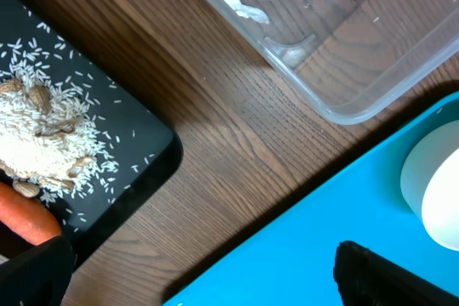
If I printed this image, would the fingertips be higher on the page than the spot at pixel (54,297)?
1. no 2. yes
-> 2
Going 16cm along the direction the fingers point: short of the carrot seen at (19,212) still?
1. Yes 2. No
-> 2
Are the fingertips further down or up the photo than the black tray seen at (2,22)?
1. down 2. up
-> 1
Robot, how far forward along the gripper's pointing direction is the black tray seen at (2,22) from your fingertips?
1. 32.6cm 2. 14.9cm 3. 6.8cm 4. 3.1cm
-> 2
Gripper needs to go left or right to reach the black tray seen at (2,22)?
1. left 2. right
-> 1
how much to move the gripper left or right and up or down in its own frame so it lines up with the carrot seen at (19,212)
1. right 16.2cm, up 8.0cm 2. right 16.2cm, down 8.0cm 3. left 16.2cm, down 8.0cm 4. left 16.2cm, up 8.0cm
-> 3
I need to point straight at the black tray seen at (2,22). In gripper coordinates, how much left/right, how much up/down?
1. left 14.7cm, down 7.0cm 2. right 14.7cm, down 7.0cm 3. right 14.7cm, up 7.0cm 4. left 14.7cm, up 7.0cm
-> 4
